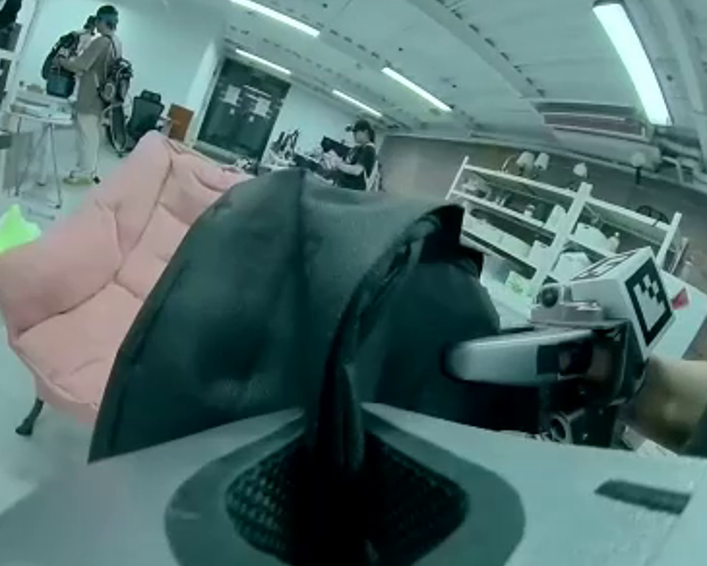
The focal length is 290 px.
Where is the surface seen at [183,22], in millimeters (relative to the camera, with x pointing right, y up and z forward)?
(-2793, 4351, 3326)

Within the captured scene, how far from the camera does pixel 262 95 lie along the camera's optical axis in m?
4.778

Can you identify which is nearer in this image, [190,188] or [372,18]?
[190,188]

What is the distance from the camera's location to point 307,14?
10.542ft

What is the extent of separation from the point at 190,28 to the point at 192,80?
3.060 feet

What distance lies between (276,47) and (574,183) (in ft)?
17.708

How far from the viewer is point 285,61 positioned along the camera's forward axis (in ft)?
14.885

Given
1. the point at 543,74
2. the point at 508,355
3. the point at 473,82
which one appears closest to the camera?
the point at 508,355

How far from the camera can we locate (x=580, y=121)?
259.3 centimetres

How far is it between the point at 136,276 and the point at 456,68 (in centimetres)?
429.4

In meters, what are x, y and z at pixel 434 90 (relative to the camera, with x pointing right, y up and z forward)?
(1.387, 3.134, 4.170)

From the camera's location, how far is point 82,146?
1937 millimetres

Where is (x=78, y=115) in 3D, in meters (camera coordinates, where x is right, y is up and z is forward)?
(-2.500, 1.506, 1.759)

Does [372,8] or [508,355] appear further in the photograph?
[372,8]

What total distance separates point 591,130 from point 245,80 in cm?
561.3

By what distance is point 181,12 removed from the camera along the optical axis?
321.4cm

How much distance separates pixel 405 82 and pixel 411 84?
9.0 centimetres

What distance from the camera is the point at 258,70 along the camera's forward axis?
4.575 meters

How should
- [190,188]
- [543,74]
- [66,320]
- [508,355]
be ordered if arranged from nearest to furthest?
[508,355] < [66,320] < [190,188] < [543,74]

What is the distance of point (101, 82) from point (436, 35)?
11.827ft

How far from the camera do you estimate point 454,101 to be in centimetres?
423.4

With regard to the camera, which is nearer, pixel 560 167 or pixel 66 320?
pixel 66 320

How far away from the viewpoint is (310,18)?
329.2 cm
